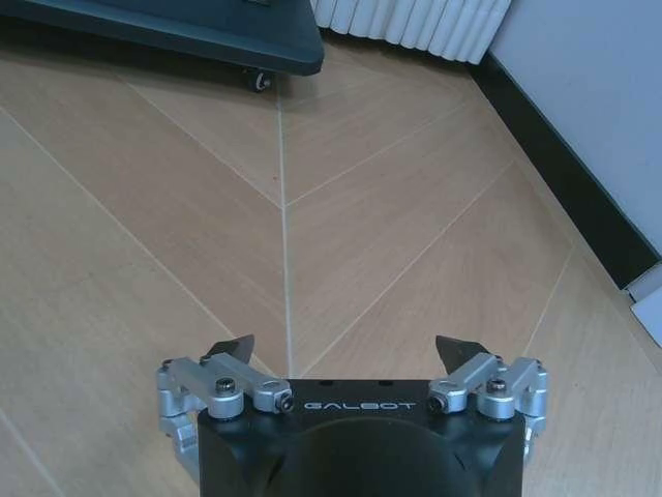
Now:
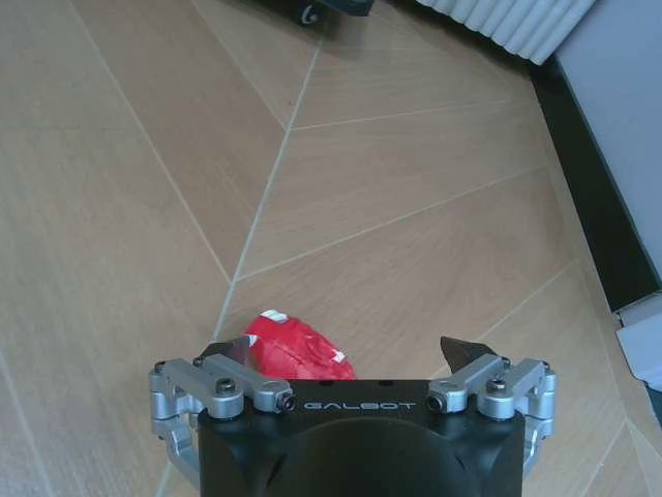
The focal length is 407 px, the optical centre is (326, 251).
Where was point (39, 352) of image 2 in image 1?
out of view
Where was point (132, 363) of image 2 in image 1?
out of view
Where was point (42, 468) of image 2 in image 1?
out of view
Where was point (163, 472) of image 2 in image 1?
out of view
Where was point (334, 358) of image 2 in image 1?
hidden
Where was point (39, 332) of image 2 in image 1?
out of view
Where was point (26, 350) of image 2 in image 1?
out of view
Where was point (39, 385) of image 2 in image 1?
out of view
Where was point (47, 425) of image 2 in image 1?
out of view
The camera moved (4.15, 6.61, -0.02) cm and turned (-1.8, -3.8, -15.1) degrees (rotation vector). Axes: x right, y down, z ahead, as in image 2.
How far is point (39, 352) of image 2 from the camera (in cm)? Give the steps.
In image 1: out of view, so can't triangulate
Depth by eye ≈ 24.2 cm
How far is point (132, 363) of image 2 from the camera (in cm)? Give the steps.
In image 1: out of view, so can't triangulate
Depth by eye ≈ 26.0 cm
